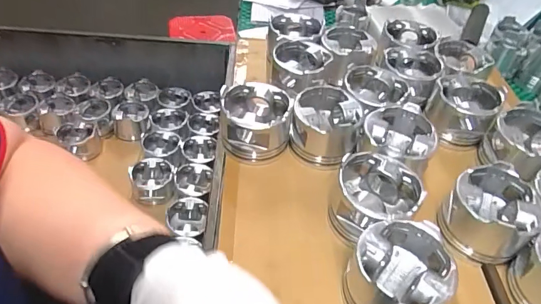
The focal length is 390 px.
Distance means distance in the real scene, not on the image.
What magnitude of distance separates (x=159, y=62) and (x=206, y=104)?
0.20 meters

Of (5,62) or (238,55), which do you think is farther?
(5,62)

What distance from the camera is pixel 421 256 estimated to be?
1.480 feet

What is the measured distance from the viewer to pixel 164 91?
1233mm

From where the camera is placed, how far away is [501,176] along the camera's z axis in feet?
1.67

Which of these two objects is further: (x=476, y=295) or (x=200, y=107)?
(x=200, y=107)

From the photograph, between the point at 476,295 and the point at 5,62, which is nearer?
the point at 476,295

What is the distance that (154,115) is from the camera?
3.778 feet

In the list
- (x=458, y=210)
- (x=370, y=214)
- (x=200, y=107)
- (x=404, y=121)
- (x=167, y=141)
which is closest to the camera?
(x=370, y=214)

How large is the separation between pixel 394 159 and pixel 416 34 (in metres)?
0.38

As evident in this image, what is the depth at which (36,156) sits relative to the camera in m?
0.31

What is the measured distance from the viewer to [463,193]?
47.2 centimetres

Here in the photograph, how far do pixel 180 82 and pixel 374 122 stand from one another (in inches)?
35.56

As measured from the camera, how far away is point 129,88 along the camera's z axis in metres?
1.24

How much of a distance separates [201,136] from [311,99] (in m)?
0.55

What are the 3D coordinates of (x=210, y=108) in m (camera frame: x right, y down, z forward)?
(-0.185, -0.133, 1.193)

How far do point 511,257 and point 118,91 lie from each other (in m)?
1.14

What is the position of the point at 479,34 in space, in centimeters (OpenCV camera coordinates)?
(61.3, -34.4, 114.3)

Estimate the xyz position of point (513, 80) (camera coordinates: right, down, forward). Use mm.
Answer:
(612, -180, 981)

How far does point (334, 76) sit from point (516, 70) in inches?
21.76

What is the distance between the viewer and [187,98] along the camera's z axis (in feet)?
4.00

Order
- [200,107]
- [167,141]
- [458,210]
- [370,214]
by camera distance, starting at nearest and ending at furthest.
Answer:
[370,214] → [458,210] → [167,141] → [200,107]

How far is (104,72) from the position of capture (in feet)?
4.26
